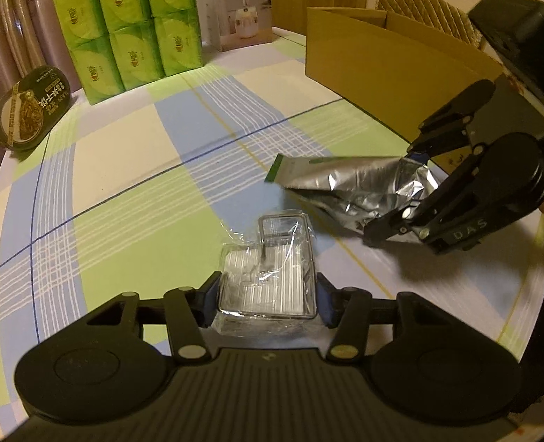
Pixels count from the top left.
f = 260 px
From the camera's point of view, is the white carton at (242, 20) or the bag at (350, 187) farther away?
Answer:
The white carton.
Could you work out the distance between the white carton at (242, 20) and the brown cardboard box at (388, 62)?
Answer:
About 376 mm.
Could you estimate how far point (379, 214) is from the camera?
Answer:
About 177 mm.
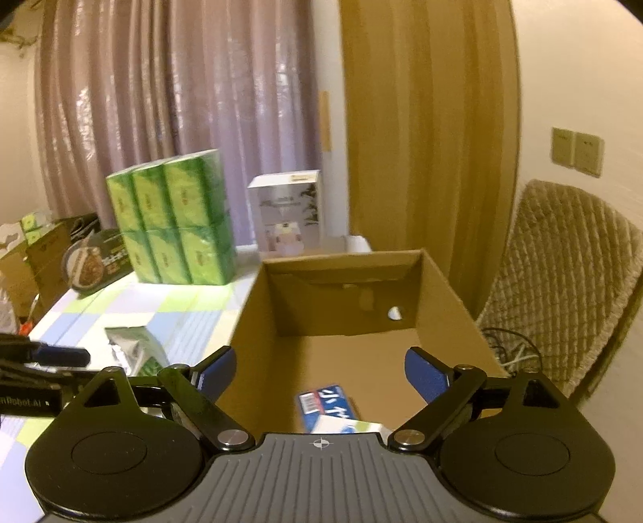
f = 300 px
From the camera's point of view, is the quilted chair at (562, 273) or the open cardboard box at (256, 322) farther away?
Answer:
The quilted chair.
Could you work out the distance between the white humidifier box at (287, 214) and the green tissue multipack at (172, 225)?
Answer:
About 228 mm.
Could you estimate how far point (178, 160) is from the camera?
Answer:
About 459 mm.
